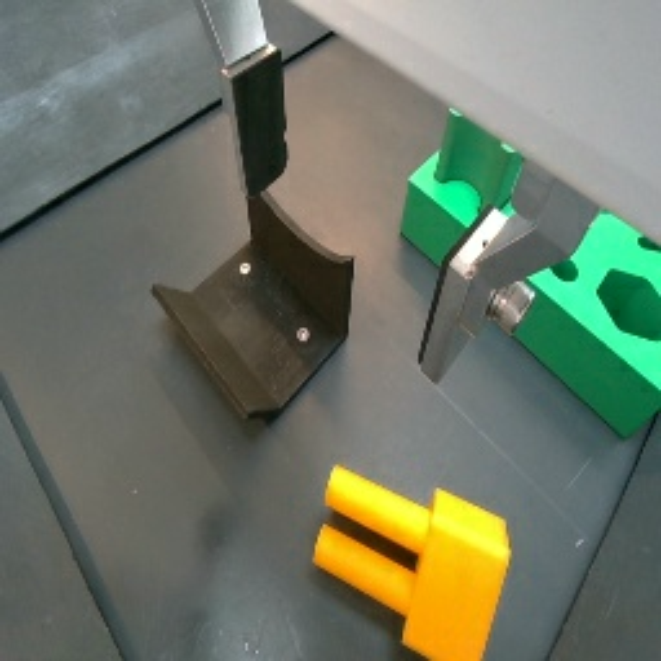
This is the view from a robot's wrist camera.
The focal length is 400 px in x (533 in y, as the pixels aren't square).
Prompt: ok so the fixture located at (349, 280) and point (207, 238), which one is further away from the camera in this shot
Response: point (207, 238)

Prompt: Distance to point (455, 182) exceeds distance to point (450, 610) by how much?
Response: 14.6 cm

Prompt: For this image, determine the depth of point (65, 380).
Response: 32.0 cm

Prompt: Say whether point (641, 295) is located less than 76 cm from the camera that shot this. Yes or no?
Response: yes

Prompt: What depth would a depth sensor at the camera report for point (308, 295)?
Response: 34.7 cm

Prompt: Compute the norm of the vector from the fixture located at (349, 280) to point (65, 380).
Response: 23.4 cm

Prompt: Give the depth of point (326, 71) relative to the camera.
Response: 53.0 cm

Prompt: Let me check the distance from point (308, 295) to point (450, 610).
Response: 20.6 cm

